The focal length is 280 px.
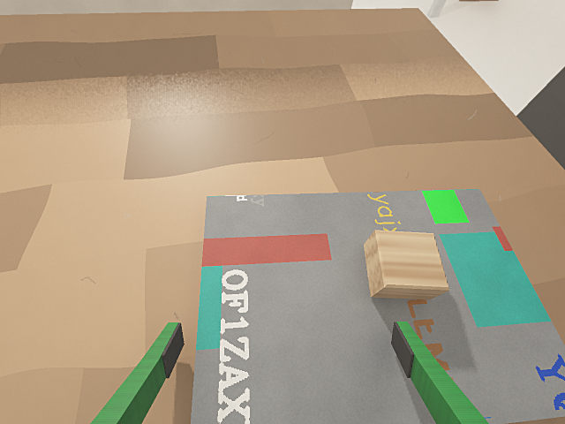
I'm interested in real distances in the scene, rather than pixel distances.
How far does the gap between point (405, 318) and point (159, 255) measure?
12.9 cm

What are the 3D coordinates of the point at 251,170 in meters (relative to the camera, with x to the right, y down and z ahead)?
(-0.021, -0.027, 0.183)

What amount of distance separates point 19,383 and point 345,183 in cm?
19.0

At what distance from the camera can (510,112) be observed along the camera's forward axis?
0.235m

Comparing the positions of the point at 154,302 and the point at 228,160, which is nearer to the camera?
the point at 154,302

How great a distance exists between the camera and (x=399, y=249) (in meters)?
0.129

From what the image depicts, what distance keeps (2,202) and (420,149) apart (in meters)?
0.270

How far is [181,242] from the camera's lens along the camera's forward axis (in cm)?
15.4

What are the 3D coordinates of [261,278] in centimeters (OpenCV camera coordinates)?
(-1.0, 3.3, 13.7)

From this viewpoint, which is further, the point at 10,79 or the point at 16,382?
the point at 10,79

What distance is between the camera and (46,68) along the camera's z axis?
22.2cm

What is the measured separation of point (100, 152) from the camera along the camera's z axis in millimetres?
182

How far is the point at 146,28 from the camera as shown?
262 millimetres

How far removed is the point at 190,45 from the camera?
0.253 metres

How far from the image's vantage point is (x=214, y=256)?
0.462 ft

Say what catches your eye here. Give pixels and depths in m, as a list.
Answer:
- book [335, 337]: 0.125 m
- block [404, 265]: 0.125 m

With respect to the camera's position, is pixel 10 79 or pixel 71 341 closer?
pixel 71 341
